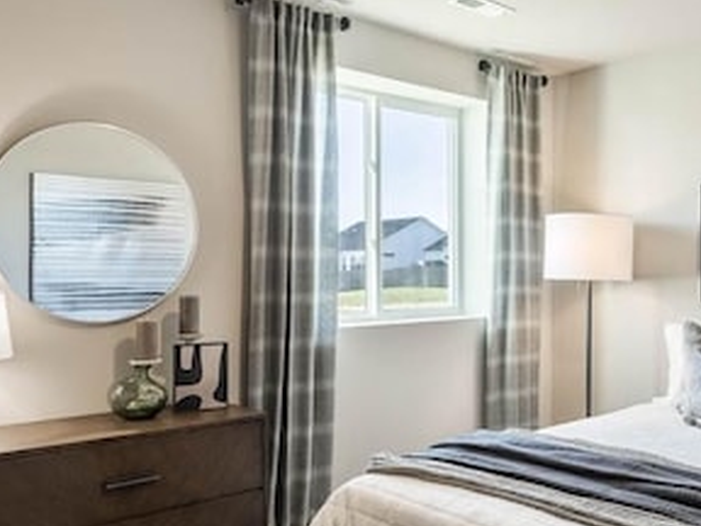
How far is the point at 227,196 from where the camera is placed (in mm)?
3433

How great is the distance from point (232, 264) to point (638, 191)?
86.2 inches

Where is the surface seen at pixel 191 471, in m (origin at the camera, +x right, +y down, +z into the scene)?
(-0.52, 0.71, 2.75)

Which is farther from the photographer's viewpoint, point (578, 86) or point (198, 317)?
point (578, 86)

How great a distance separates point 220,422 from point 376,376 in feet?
3.85

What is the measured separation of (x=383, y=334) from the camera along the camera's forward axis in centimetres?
389

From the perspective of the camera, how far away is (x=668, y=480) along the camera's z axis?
6.58 feet

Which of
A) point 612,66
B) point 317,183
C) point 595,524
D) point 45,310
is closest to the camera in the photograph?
point 595,524

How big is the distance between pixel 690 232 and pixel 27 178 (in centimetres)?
295

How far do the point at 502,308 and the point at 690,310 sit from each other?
3.34 ft

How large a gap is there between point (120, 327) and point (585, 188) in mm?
2615

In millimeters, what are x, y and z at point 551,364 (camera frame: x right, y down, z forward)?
(1211, 609, 4546)

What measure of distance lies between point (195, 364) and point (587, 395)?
2224mm

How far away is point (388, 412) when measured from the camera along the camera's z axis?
3883 millimetres

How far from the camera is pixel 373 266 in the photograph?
13.2 ft

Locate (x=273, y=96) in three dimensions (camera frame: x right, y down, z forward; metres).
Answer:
(-0.30, -0.69, 3.47)

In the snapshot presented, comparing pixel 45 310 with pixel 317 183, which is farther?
pixel 317 183

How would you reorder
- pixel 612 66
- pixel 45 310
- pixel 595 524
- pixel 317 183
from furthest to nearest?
pixel 612 66
pixel 317 183
pixel 45 310
pixel 595 524

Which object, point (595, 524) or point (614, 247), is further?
point (614, 247)

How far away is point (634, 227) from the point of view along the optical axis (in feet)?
13.4

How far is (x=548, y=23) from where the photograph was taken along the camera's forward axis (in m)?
3.68

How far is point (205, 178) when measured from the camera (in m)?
3.38

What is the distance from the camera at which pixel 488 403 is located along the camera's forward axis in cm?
416
